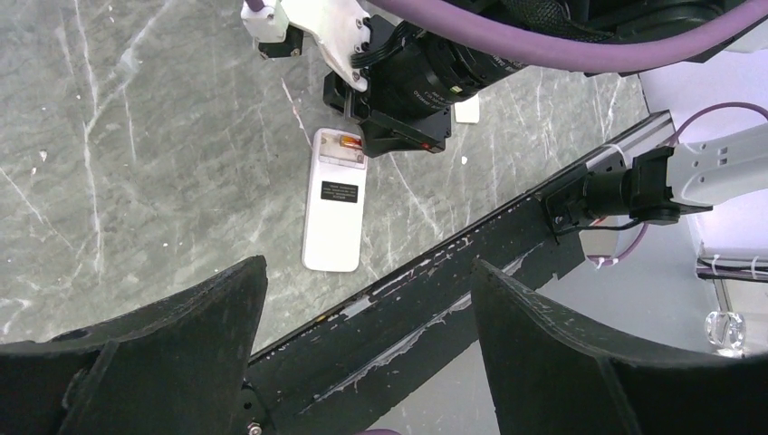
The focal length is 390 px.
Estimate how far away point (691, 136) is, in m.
0.69
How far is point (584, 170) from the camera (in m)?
0.57
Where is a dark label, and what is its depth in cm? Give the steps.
Location: (334, 190)
Edges: (322, 190), (357, 194)
Apparent size = √((357 - 322)² + (194 - 190)²) = 35 px
Actual size ≈ 3.4 cm
Depth = focal length · actual size / apparent size = 390 · 3.4 / 35 = 37.9 cm
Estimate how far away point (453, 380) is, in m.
0.44
